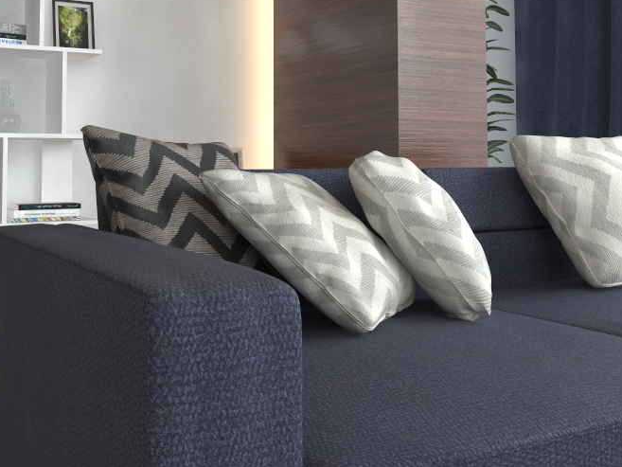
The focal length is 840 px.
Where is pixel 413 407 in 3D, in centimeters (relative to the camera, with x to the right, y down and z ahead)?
(13, 22, 110)

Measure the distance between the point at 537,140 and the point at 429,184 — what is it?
0.61 metres

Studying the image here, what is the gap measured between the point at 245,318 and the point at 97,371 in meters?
0.22

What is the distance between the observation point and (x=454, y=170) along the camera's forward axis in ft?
7.07

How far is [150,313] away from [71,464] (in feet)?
1.20

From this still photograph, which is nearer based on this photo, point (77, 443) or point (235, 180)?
point (77, 443)

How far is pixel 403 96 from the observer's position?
3.22 m

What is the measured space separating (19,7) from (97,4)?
346mm

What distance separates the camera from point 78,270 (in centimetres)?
108

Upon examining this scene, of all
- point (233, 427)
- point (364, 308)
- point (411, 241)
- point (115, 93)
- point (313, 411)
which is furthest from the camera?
point (115, 93)

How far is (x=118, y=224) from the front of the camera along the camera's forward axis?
1.48 meters

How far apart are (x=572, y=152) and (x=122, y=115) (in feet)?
7.57

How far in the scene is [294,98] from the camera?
3.91 meters

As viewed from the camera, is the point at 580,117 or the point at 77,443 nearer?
the point at 77,443

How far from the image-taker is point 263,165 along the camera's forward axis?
13.9ft

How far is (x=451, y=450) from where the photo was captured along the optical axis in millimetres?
989

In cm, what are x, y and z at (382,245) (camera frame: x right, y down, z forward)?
(14, 2, 170)

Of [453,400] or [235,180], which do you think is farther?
[235,180]

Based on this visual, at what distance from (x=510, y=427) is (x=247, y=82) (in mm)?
3306

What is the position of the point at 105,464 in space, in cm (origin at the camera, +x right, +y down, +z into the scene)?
(-23, 25, 98)

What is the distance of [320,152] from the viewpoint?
373 cm

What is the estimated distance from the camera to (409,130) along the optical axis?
10.6 ft

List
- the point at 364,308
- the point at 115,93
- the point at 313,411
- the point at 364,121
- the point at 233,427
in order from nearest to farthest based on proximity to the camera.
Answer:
the point at 233,427 → the point at 313,411 → the point at 364,308 → the point at 364,121 → the point at 115,93
